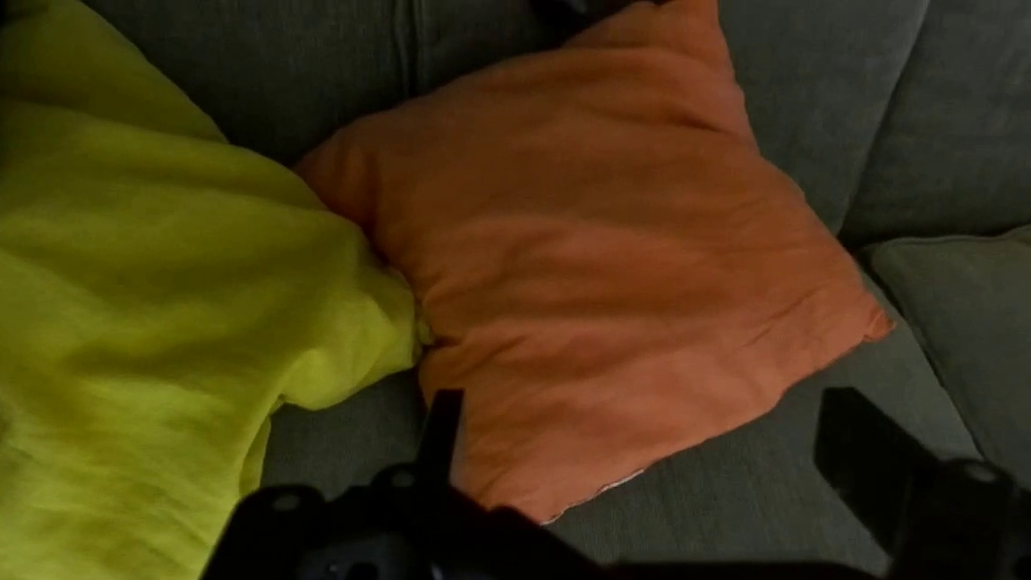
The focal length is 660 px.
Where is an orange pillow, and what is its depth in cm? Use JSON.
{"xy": [590, 241], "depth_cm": 47.8}
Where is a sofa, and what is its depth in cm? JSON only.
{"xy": [975, 135], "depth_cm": 82.3}
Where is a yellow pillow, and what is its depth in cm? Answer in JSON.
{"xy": [133, 331], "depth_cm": 35.9}
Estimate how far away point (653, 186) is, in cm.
49.4
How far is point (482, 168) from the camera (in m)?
0.49
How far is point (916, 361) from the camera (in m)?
0.73
